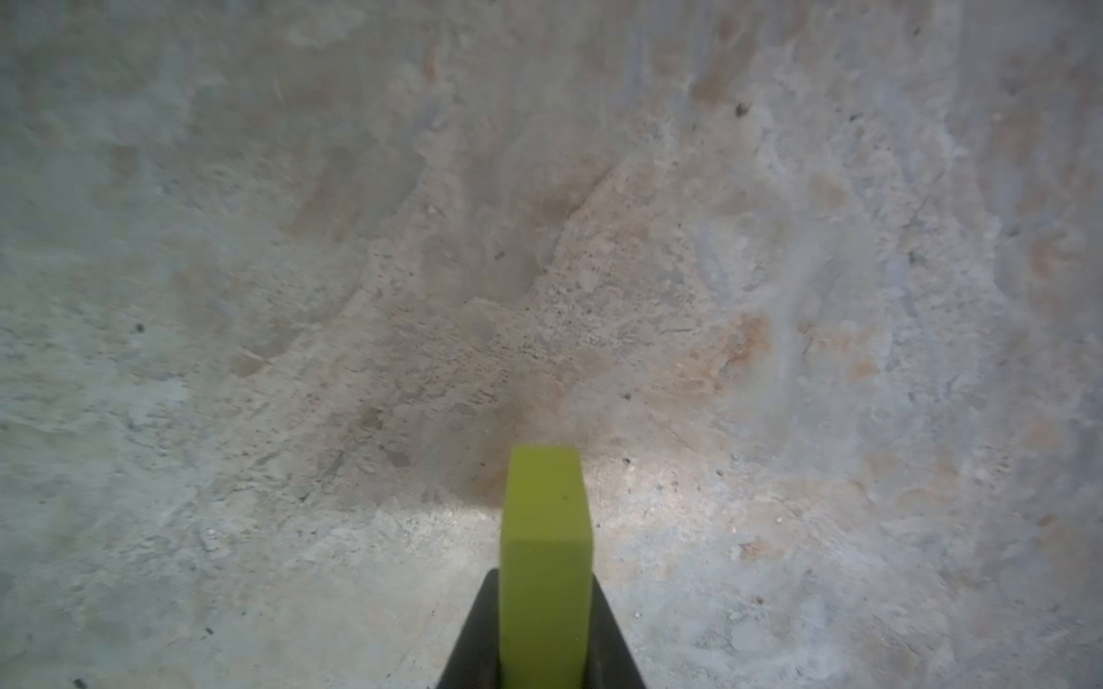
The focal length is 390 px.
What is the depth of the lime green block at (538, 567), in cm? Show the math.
True span ≈ 1.5 cm
Edge pixels: (500, 566), (591, 569)
Apparent span = √((591 - 500)² + (569 - 566)²) = 91 px
Distance from the camera = focal length · true span / apparent span = 390 · 1.5 / 91 = 6.4 cm
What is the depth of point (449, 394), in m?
0.106
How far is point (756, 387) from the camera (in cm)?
10.8
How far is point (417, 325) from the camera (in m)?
0.101
